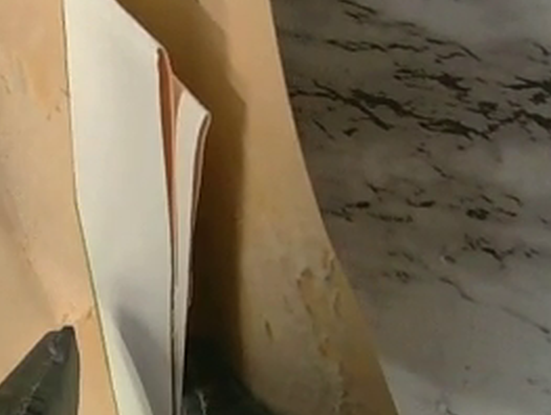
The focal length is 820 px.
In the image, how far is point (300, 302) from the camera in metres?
0.12

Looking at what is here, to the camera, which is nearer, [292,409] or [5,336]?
[292,409]

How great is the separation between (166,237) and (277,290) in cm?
2.0

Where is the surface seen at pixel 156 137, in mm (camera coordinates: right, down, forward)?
(-18, -11, 125)

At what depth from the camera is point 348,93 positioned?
0.14 metres

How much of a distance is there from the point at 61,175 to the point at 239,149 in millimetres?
66

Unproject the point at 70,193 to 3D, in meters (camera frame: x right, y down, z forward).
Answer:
(-0.044, -0.003, 0.174)

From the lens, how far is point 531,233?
0.431 feet

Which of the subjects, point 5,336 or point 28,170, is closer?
point 28,170

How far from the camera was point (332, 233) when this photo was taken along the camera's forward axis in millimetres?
150

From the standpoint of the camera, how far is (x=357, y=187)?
0.470 feet

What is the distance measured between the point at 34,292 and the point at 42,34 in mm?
71

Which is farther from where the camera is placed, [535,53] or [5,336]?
[5,336]

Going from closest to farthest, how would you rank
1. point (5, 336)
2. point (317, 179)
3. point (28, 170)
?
point (317, 179) → point (28, 170) → point (5, 336)

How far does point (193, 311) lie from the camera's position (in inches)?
5.38

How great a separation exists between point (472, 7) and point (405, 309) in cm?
5.4

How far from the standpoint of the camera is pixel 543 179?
0.13 meters

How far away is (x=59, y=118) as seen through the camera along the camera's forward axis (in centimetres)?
16.6

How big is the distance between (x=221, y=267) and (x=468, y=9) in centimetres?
5.2

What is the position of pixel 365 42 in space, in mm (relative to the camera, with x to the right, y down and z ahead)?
(13, -25, 132)

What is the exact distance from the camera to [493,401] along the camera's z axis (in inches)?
5.82

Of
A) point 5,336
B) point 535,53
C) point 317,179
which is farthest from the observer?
point 5,336
